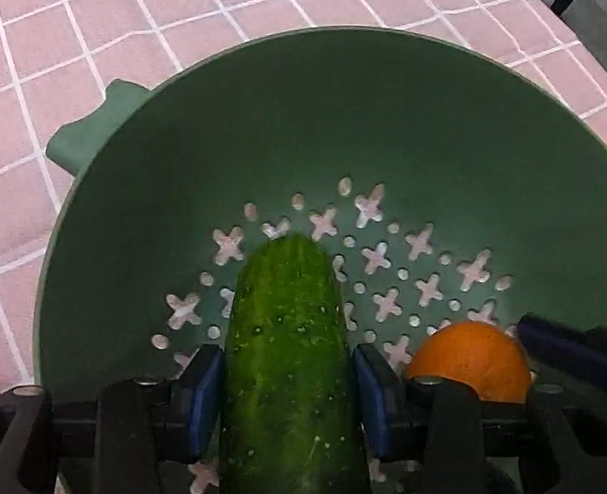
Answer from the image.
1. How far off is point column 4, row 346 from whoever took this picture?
190 mm
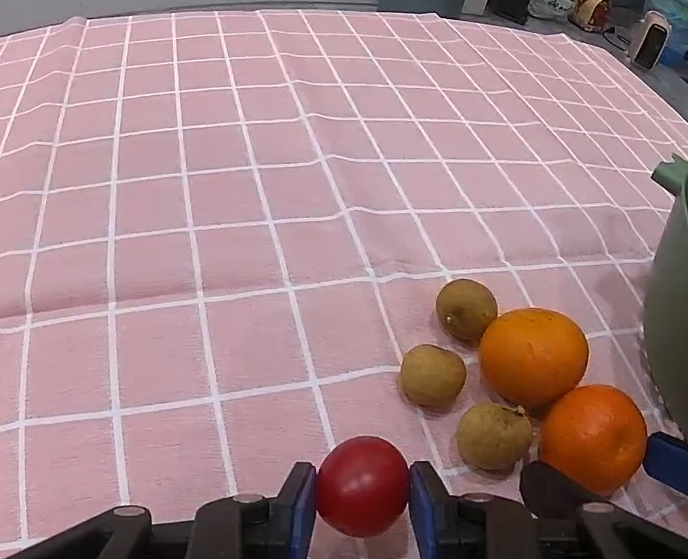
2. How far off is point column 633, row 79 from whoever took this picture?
539 mm
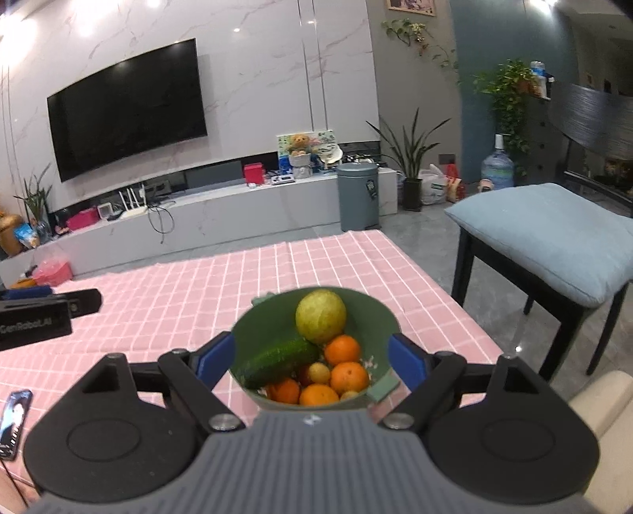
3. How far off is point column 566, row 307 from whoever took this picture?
373 mm
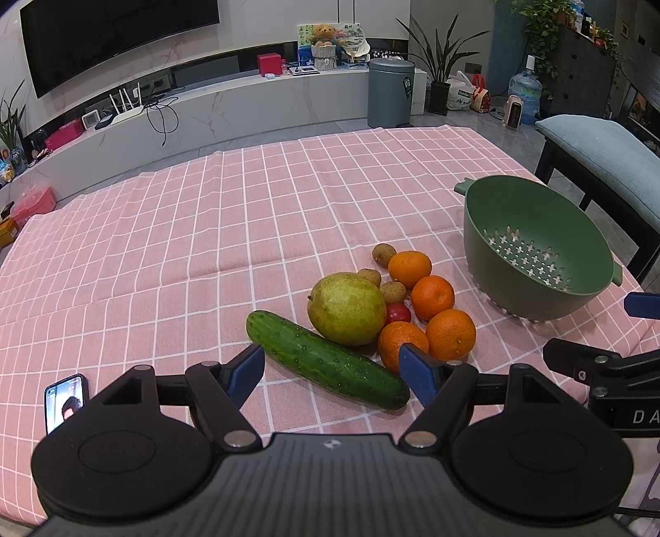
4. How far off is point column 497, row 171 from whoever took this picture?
499 mm
